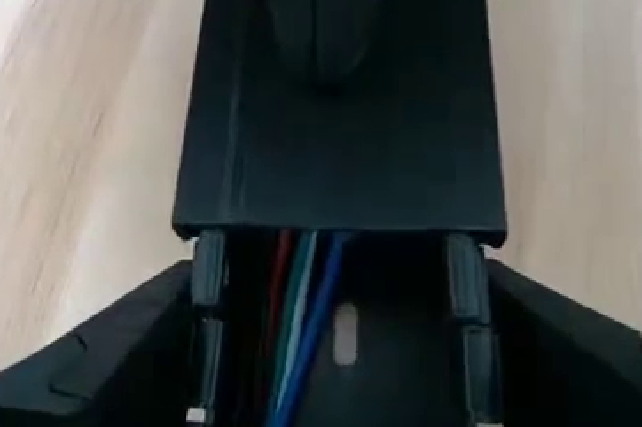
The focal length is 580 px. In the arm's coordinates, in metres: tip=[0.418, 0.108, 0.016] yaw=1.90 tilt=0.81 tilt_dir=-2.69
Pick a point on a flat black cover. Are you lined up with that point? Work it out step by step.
Flat black cover: at (341, 100)
Spot straight below the gripper: (343, 294)
Gap right in the picture ≈ 0.002 m
Gap up in the picture ≈ 0.025 m
Picture right, in the arm's axes = (cos(yaw), sin(yaw)) = (cos(1.90), sin(1.90)) = (-0.323, 0.946)
Picture up, in the arm's axes = (-sin(yaw), cos(yaw)) = (-0.946, -0.323)
Move = gap right · picture right + gap up · picture up = 0.002 · (-0.323, 0.946) + 0.025 · (-0.946, -0.323) = (-0.024, -0.006) m
Target = tip + move = (0.418, 0.108) + (-0.024, -0.006) = (0.394, 0.102) m
Length of the move = √((-0.024)² + (-0.006)²) = 0.025 m
Lined up (within 0.02 m)? 0.025 ≥ 0.02, so no
